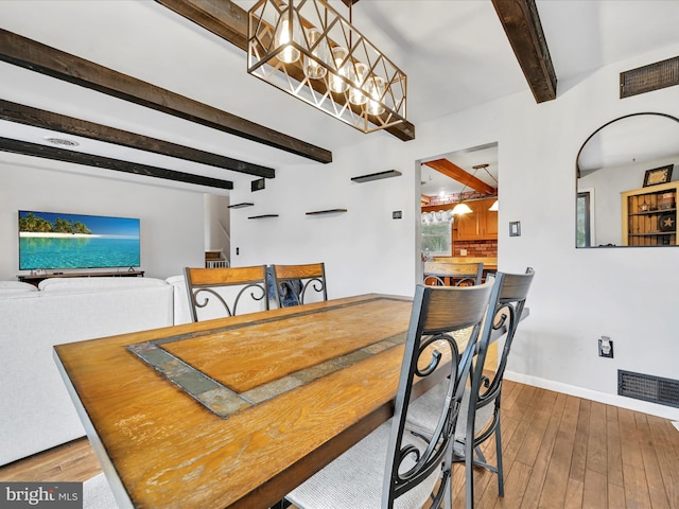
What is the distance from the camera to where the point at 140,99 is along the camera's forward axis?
245 centimetres

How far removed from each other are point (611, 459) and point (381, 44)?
268cm

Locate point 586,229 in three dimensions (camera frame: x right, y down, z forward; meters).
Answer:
(1.82, -0.18, 2.32)

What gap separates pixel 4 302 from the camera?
1.51 metres

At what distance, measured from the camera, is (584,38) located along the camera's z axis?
1998 mm

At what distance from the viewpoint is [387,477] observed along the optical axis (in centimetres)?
68

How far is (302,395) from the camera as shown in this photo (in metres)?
0.69

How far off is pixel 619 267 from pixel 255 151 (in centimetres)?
387

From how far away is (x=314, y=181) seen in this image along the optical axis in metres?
4.36

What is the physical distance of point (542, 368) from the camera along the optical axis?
2.50m

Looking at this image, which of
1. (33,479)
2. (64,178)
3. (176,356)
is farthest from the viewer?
(64,178)

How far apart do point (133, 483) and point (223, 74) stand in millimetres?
2657

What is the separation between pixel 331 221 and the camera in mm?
4094

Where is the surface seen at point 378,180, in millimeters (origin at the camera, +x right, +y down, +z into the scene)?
(441, -840, 3594)

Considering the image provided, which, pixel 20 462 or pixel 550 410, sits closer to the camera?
pixel 20 462

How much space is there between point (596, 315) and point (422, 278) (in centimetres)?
150

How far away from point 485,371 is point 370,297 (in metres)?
1.38

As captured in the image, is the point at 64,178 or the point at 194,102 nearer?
the point at 194,102

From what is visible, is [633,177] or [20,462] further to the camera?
[633,177]

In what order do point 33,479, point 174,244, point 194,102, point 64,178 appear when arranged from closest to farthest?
point 33,479 < point 194,102 < point 64,178 < point 174,244

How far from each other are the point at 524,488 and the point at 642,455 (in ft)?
2.54

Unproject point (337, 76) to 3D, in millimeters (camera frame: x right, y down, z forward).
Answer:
(-7, -827, 1469)

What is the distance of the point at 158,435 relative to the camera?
0.53 m
